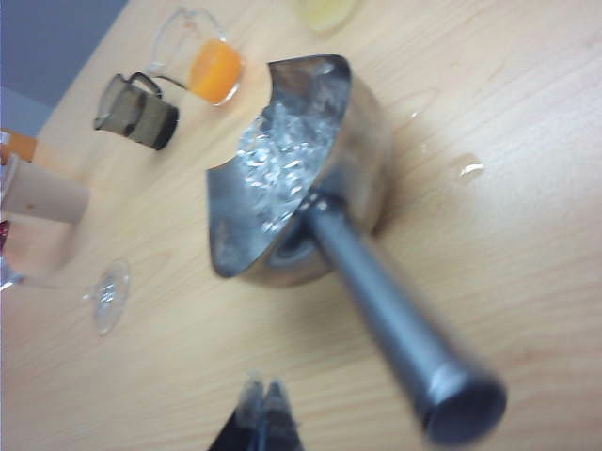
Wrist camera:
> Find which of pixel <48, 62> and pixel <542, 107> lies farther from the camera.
It's pixel <48, 62>.
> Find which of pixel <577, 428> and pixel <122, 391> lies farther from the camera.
It's pixel <122, 391>.
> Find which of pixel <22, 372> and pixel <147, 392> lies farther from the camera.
It's pixel <22, 372>.
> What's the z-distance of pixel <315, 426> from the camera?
It's about 8.0 inches away.
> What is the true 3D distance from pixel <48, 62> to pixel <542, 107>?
95.7 inches or so.
